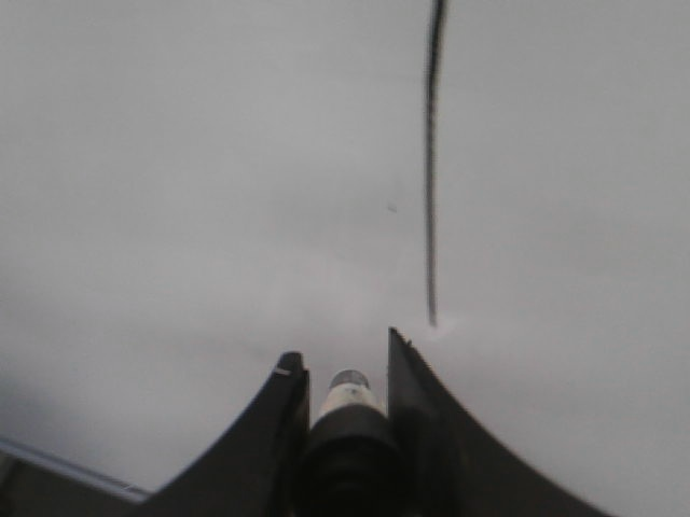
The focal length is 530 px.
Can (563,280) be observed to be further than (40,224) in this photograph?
No

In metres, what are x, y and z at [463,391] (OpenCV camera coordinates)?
(0.058, 0.070, 0.255)

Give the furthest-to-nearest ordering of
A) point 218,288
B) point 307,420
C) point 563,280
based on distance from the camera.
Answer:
point 218,288, point 563,280, point 307,420

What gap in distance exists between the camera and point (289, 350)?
28.2 centimetres

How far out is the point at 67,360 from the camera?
0.356m

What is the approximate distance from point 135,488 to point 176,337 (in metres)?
0.171

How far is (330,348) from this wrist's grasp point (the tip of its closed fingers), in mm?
157

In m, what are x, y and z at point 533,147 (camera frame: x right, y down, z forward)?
(0.070, -0.036, 0.194)

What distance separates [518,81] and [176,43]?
0.138 metres

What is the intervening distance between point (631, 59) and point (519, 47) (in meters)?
0.035

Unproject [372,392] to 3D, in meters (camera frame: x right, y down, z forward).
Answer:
(0.005, 0.025, 0.092)

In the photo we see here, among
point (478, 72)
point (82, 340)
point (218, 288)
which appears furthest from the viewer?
point (82, 340)

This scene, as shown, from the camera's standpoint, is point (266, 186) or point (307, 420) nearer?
point (307, 420)

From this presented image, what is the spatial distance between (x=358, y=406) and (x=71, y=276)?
275 millimetres

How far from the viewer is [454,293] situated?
0.233 metres

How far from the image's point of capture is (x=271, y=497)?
2.56 inches

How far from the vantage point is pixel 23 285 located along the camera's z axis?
33.7 centimetres

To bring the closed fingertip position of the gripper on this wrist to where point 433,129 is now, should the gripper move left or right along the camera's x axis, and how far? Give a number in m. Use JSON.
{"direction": "right", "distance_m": 0.032}

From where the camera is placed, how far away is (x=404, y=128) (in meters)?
0.207

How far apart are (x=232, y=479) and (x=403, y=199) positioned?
16.5cm

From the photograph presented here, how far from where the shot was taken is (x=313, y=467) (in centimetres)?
7.1

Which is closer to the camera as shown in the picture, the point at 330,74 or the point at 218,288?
the point at 330,74

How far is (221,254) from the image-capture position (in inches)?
10.55

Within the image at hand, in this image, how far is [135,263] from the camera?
0.291 meters

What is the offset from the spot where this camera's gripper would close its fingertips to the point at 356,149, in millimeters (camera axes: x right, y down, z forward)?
(3, -72, 101)

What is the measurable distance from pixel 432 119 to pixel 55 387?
329mm

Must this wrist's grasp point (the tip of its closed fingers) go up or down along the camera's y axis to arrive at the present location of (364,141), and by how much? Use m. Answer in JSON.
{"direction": "up", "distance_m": 0.074}
